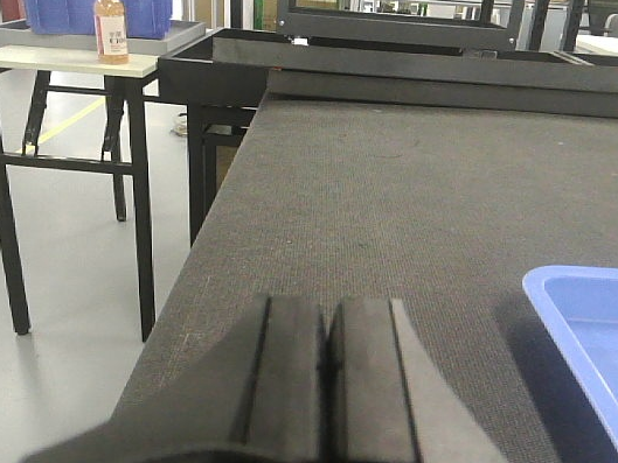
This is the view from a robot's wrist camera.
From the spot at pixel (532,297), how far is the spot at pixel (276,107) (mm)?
~616 mm
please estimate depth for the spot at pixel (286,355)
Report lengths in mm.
~90 mm
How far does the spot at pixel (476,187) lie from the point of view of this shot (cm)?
~62.1 cm
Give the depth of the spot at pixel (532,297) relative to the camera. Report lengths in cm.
~34.7 cm
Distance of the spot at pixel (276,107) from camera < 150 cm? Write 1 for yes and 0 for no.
1
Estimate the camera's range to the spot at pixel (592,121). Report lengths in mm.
~891 mm
